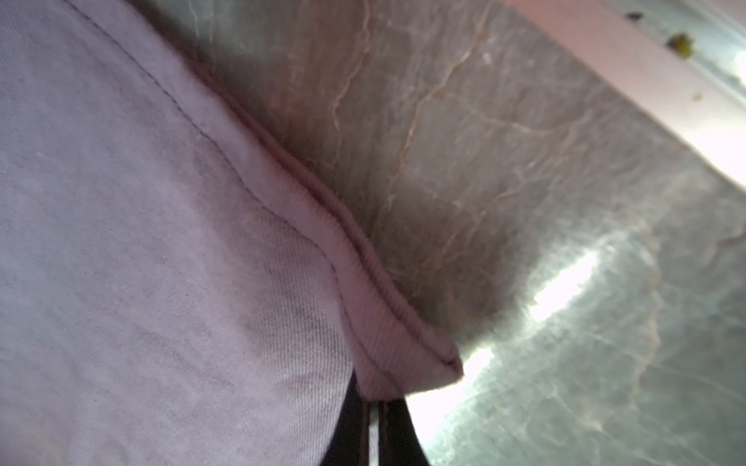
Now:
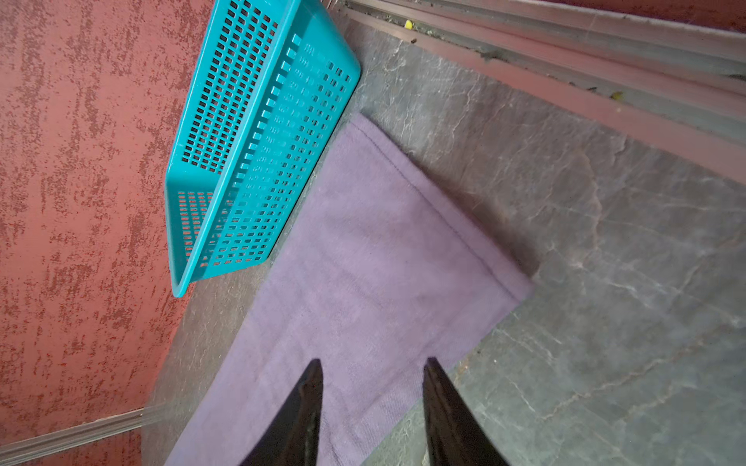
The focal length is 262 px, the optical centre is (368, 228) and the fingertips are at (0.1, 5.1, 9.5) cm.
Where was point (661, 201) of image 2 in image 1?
out of view
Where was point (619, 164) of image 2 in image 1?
[720, 267]
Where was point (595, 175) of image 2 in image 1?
[663, 280]
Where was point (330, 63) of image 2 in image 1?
out of view
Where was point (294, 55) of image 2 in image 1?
out of view
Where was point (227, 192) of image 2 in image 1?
out of view
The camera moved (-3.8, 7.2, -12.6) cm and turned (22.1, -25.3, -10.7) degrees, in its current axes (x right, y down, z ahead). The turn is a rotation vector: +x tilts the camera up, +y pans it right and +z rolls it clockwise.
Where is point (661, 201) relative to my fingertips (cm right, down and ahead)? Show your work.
Match in image 1: out of view, so can't triangulate
Depth: about 12.6 cm
Right of the camera = (x - centre x) * depth / focal length = (661 - 368) * 12.6 / 262 = 14.1 cm
Down from the camera = (y - centre y) * depth / focal length = (201 - 228) * 12.6 / 262 = -1.3 cm
Offset = (right, down, depth) - fingertips = (14.1, -1.3, 12.6) - (0.1, 5.1, 9.5) = (14.0, -6.4, 3.1) cm
Would closing now pinch that exact spot? no
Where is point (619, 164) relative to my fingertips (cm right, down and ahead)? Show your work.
Match in image 1: (720, 267)
Lens distortion: small
With the camera's turn undone = (720, 267) rotated by (-22.1, 25.3, 10.7) degrees = (2576, 1180)
Parallax in x = 2576 - 619 = 1957 px
Pixels from centre = 2576 - 368 = 2208 px
Depth = (focal length * move right - pixels from centre * move ahead) / parallax = (262 * (-3.8) - 2208 * (-12.6)) / 1957 = (-995.6 - (-27820.8)) / 1957 = 26825.2 / 1957 = 13.7 cm
Right of the camera: about 13.2 cm
Down from the camera: about -3.1 cm
Offset = (right, down, depth) - fingertips = (13.2, -3.1, 13.7) - (0.1, 5.1, 9.5) = (13.1, -8.2, 4.2) cm
Would closing now pinch that exact spot? no
